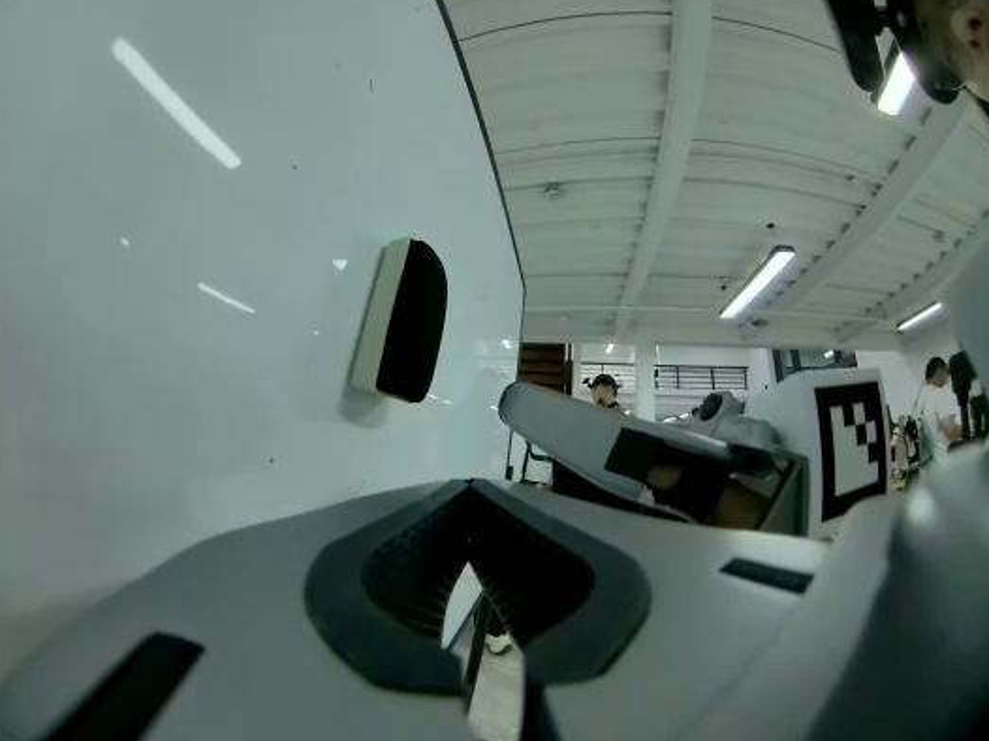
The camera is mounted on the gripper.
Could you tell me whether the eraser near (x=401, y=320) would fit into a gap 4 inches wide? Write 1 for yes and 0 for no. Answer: 1
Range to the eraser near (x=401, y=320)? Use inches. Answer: 7.0 inches
